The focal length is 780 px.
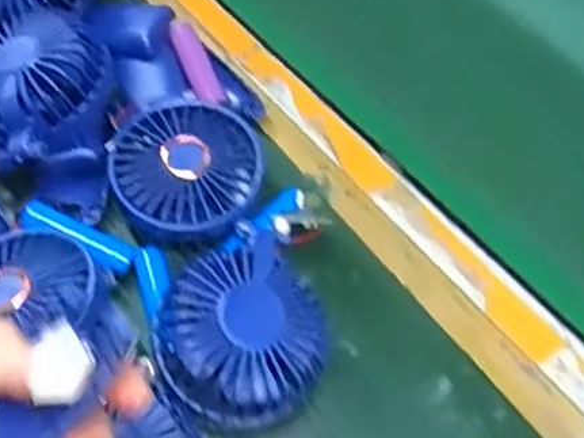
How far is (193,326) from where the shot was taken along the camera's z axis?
372mm

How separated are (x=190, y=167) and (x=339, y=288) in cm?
10.8

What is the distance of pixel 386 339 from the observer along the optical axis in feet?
1.42

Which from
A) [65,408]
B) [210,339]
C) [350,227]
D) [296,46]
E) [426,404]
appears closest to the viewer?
[65,408]

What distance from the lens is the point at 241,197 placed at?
1.454 feet

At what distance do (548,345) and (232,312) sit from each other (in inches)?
6.87

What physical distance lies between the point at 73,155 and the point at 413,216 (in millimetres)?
208

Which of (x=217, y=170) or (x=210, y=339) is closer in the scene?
(x=210, y=339)

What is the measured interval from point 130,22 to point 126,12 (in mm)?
14

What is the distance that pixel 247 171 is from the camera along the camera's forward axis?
45.0 centimetres

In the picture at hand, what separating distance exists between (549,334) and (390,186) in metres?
0.12

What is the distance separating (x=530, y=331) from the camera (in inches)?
17.24

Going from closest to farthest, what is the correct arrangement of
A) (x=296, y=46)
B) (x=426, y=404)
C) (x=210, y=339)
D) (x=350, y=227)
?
(x=210, y=339) < (x=426, y=404) < (x=350, y=227) < (x=296, y=46)

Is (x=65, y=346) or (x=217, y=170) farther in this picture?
(x=217, y=170)

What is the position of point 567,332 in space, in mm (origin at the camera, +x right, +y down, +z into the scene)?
(149, 61, 445)

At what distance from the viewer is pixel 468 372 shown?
1.393 ft

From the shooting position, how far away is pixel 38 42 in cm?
45.0

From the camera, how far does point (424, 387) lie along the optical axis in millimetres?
415

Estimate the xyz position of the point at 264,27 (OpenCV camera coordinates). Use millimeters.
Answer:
(-37, -258, 1042)

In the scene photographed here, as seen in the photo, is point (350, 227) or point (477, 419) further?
point (350, 227)

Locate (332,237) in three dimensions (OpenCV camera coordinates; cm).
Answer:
(2.3, 1.1, 45.2)

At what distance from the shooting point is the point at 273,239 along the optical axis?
42.6 centimetres

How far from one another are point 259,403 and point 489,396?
123 mm
